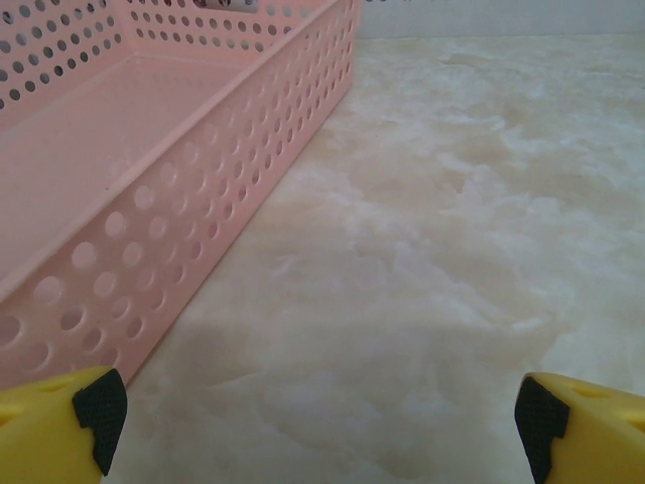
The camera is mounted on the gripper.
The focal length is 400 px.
Q: Give me the depth of pixel column 207, row 416. Use centimeters. Don't use digits.
A: sixteen centimetres
Q: I need to know: is pixel column 400, row 357 over 7.7 centimetres from the camera?
A: yep
Q: Compute the depth of pixel column 71, row 286 in camera coordinates. Use centimeters. Don't use digits.
A: twelve centimetres
Q: Pixel column 207, row 416 from pixel column 218, row 461, distance? Use centimeters. Don't use digits.
A: two centimetres
Q: In three-dimensional space, how far apart are pixel column 194, row 314 and pixel column 291, row 153? Use centimeters. Don't use digits.
A: twelve centimetres
